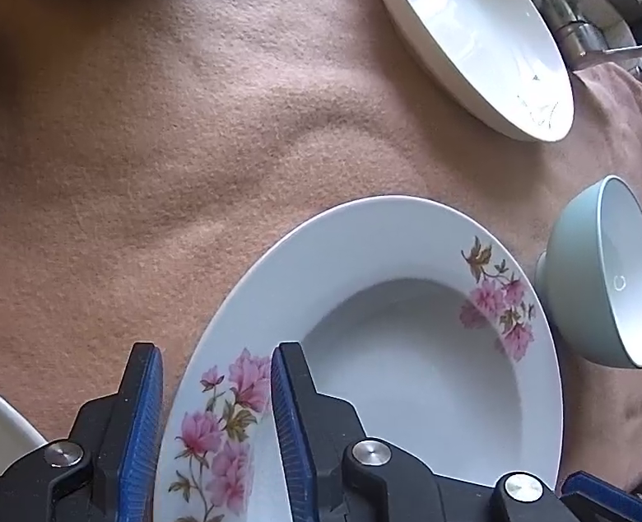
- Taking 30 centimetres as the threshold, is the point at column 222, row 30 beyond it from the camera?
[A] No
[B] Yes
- A
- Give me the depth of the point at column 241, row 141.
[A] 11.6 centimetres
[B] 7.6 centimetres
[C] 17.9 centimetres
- C
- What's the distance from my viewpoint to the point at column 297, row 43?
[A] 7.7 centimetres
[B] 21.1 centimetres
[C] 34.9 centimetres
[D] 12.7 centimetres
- B
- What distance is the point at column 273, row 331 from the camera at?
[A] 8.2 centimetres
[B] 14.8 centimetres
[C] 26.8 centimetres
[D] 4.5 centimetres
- B
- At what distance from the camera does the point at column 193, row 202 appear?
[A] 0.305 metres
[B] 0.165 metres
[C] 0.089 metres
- B
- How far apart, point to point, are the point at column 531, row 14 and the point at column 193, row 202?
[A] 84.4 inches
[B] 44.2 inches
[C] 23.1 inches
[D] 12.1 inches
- D
